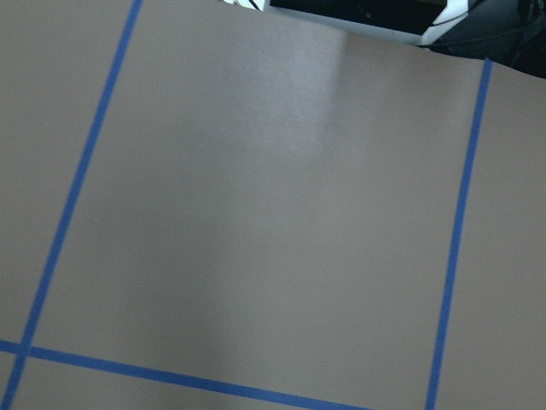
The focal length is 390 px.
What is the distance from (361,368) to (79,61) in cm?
42.5

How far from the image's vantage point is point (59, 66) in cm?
40.4

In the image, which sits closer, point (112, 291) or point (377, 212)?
point (112, 291)

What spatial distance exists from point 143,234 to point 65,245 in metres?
0.075

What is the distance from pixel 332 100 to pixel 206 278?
0.229 m

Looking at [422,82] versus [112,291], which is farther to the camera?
[422,82]

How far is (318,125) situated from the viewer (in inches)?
16.55

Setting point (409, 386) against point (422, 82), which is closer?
point (409, 386)

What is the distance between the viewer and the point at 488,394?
1.317ft

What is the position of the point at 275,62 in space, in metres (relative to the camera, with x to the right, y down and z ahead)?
(0.002, -0.152, 0.425)

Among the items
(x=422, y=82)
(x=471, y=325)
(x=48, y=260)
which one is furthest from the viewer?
(x=422, y=82)

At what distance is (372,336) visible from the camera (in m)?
0.398

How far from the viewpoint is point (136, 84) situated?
409mm

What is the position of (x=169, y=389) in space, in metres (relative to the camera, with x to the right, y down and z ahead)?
(-0.099, 0.177, 0.376)

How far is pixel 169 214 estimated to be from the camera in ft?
1.296

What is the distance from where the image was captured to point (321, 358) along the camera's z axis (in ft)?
1.285

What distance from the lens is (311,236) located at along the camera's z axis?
40.5cm

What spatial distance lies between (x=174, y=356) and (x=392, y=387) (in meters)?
0.218

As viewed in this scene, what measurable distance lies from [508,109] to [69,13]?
488 millimetres

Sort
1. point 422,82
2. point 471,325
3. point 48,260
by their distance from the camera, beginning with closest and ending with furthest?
point 48,260 < point 471,325 < point 422,82

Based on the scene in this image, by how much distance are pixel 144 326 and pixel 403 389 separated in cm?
26.4

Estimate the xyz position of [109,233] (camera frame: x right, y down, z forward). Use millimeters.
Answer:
(-161, 30, 388)

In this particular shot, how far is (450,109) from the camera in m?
0.436
